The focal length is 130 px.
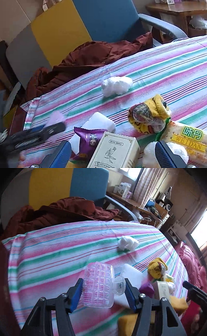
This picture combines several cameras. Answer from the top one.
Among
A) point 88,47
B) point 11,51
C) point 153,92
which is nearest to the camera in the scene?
point 153,92

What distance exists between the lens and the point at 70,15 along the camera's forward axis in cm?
79.8

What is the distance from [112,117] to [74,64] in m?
0.355

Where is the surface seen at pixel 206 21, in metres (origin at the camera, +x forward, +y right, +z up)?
(0.624, 0.724, 0.510)

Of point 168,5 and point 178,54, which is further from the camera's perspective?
point 168,5

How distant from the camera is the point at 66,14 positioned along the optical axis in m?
0.796

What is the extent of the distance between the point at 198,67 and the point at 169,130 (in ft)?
0.662

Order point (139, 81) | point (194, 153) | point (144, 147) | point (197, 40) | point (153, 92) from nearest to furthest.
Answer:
point (194, 153) → point (144, 147) → point (153, 92) → point (139, 81) → point (197, 40)

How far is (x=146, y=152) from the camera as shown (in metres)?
0.156

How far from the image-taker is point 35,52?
902 mm

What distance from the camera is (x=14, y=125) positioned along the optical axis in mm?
342

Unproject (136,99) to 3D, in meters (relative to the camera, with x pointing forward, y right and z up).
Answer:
(0.270, 0.072, -0.034)

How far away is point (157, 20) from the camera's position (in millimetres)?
643

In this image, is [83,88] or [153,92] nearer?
[153,92]

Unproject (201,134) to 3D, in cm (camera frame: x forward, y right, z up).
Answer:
(13.7, 14.6, -6.9)

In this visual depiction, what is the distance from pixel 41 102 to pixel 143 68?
38.0 centimetres

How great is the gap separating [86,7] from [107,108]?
785 mm

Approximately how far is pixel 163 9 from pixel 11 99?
132.9cm

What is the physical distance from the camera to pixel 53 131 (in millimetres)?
203

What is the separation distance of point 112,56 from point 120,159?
0.394 meters

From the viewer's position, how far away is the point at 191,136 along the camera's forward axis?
144mm

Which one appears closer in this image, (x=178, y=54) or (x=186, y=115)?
(x=186, y=115)

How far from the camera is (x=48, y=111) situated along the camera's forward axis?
0.381 meters
